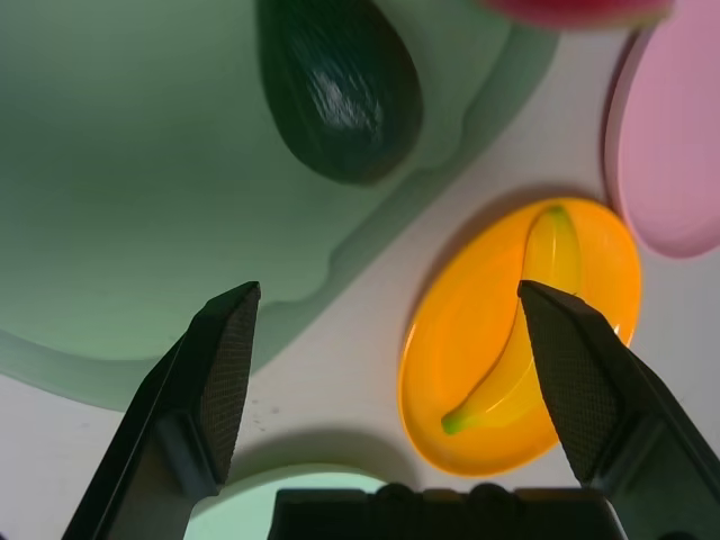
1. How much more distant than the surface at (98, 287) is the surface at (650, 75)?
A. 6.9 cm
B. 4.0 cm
A. 6.9 cm
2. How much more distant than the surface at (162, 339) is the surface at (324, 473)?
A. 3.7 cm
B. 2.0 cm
A. 3.7 cm
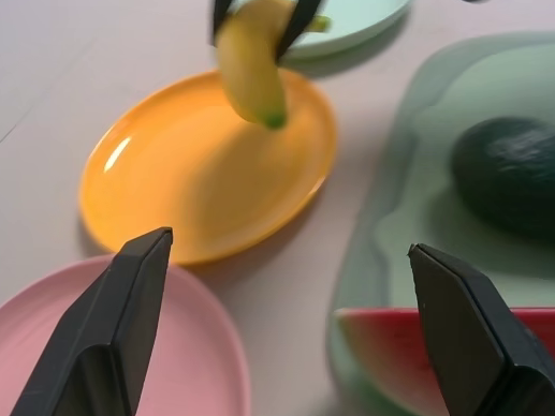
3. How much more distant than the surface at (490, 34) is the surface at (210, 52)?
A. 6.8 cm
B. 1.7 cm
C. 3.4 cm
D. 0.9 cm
A. 6.8 cm
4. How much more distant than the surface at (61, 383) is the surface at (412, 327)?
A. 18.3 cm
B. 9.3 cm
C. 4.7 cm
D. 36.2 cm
B. 9.3 cm
